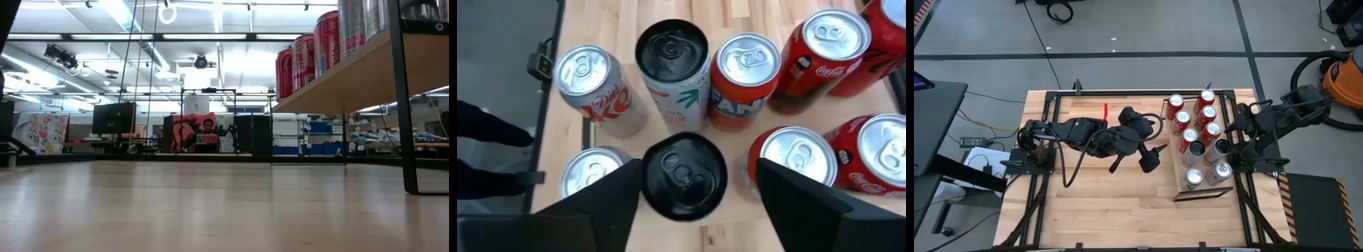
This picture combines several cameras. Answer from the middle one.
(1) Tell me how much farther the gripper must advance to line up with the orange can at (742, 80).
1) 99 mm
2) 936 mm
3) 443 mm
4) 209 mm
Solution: 1
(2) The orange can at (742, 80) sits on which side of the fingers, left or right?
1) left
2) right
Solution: 2
